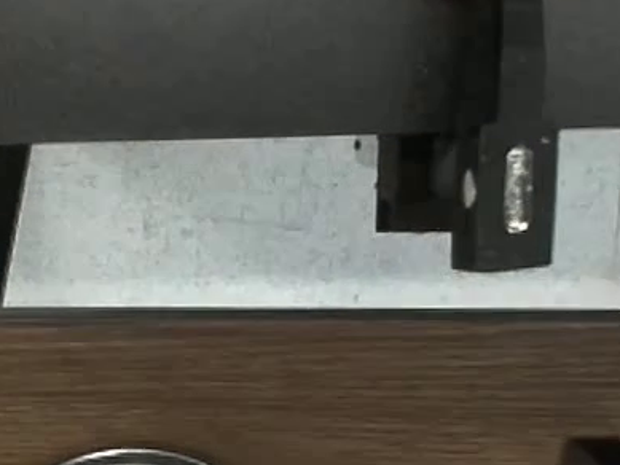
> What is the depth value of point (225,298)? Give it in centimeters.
Point (225,298) sits about 103 centimeters away.
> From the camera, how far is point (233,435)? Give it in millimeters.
It's 327 millimeters away.
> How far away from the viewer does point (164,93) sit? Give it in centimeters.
I'd estimate 31 centimeters.
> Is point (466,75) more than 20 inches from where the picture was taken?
no
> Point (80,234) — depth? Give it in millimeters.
1018 millimeters.
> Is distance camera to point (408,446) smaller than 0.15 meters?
no
